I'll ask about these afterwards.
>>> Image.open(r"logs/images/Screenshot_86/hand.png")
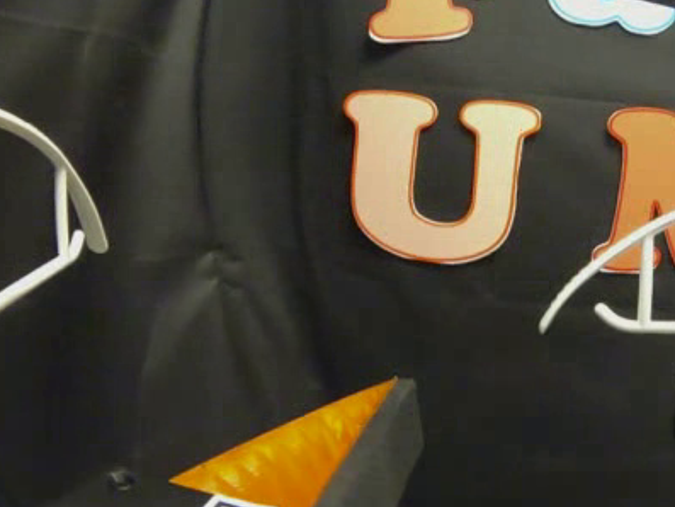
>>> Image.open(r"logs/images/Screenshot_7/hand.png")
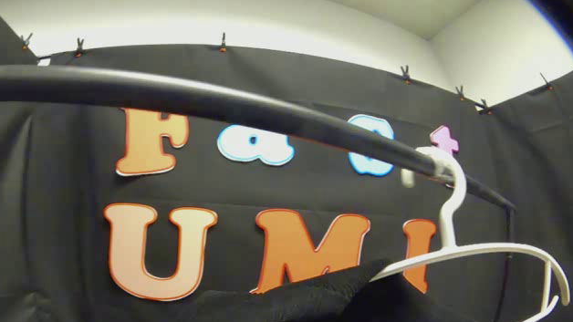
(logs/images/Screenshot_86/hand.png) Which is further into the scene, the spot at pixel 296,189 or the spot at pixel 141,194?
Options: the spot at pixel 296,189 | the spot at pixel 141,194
the spot at pixel 296,189
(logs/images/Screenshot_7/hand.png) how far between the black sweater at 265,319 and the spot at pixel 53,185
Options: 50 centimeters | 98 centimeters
98 centimeters
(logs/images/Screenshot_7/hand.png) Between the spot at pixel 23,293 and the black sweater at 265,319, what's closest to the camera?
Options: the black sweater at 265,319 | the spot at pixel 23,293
the black sweater at 265,319
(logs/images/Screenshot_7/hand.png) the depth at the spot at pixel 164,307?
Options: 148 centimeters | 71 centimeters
71 centimeters
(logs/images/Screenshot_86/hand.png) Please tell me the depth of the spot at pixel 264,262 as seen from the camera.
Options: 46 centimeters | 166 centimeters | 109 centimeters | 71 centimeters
109 centimeters
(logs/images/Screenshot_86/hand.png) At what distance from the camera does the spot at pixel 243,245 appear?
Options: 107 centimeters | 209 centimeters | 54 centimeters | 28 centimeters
107 centimeters
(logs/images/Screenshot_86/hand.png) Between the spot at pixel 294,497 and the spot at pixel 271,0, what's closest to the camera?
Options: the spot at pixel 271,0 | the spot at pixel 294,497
the spot at pixel 294,497
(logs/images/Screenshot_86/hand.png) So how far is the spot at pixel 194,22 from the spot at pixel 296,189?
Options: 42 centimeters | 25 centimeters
42 centimeters
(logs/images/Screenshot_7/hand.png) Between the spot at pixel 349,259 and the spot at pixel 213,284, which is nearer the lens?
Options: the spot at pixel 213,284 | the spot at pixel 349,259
the spot at pixel 213,284
